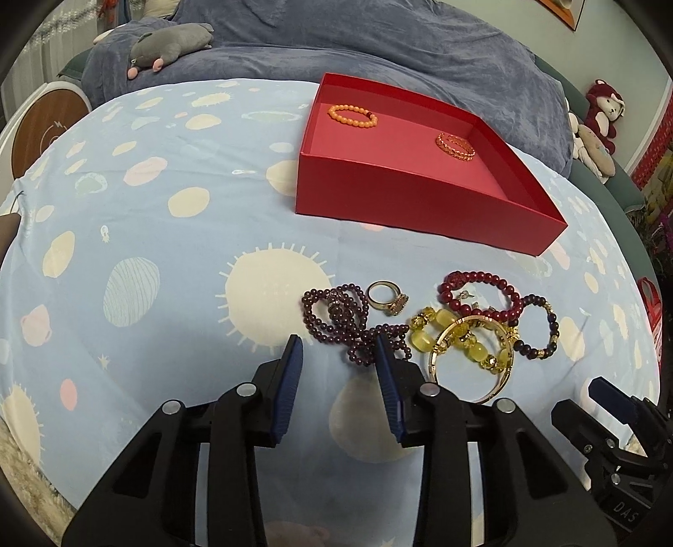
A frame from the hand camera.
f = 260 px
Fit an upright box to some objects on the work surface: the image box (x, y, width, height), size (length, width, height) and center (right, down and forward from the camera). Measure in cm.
red beaded bracelet: [438, 271, 86, 51], [7.4, 4.4, 1.6], [10.3, 1.6, 15.7] cm

